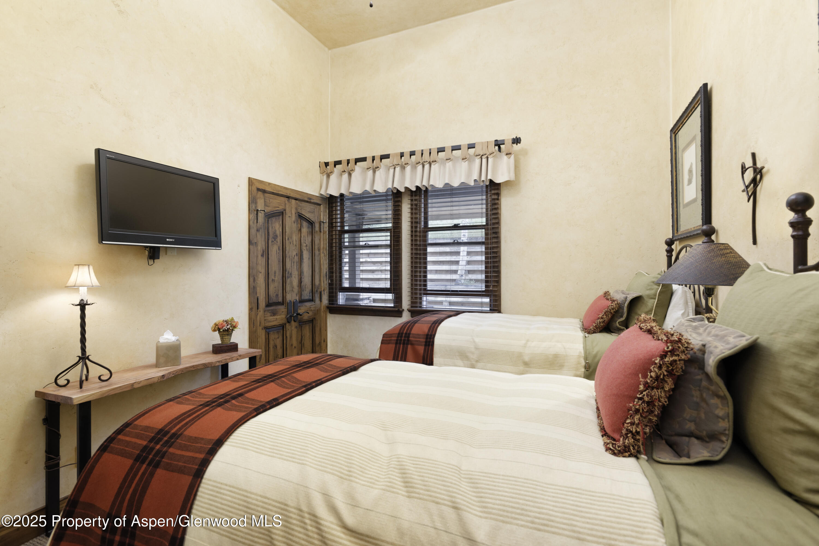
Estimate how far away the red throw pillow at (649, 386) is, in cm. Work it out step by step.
Opposite edges: (671, 330), (611, 454)
Real size ~ 34.9 cm
Size in pixels = sqrt((671 - 611)**2 + (454 - 330)**2) = 138 px
Focal length ~ 390 px
Distance from the camera = focal length * real size / size in pixels = 390 * 34.9 / 138 = 98.6 cm
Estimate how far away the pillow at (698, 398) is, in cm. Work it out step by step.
Opposite edges: (702, 315), (665, 462)
Real size ~ 36.6 cm
Size in pixels = sqrt((702 - 665)**2 + (462 - 315)**2) = 152 px
Distance from the camera = focal length * real size / size in pixels = 390 * 36.6 / 152 = 93.9 cm
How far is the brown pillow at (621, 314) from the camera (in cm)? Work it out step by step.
Opposite edges: (625, 290), (618, 334)
Real size ~ 29.0 cm
Size in pixels = sqrt((625 - 618)**2 + (334 - 290)**2) = 45 px
Distance from the camera = focal length * real size / size in pixels = 390 * 29.0 / 45 = 251.3 cm
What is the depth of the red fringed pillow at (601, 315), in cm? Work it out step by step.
Opposite edges: (613, 297), (584, 332)
Real size ~ 30.8 cm
Size in pixels = sqrt((613 - 584)**2 + (332 - 297)**2) = 45 px
Distance from the camera = focal length * real size / size in pixels = 390 * 30.8 / 45 = 266.9 cm
